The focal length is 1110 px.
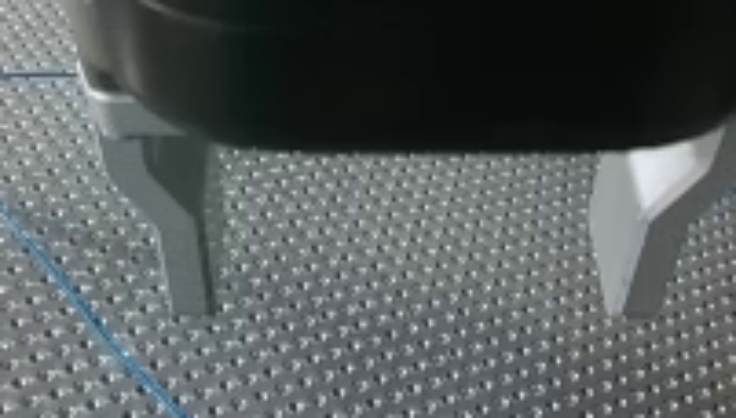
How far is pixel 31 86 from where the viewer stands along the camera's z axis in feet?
2.599

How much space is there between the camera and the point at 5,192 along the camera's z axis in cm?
69.0

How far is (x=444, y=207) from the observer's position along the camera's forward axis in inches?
30.79

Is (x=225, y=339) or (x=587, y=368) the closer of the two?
(x=225, y=339)

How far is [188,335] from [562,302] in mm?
248

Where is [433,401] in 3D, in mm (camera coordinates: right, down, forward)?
(37, 108, 624)

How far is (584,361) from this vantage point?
68.0 centimetres

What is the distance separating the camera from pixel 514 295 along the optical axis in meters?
0.719

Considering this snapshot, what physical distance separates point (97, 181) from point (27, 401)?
0.198 metres

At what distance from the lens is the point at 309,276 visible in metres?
0.688

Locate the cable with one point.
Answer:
(93,317)

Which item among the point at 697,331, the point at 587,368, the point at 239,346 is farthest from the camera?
the point at 697,331

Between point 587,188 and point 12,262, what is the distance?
42.4 cm

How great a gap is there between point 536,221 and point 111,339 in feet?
1.095

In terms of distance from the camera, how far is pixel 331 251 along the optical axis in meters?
0.713

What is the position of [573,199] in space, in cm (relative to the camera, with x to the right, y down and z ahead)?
(15.1, -0.7, 82.7)

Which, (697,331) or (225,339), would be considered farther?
(697,331)

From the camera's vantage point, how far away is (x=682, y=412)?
2.172 ft
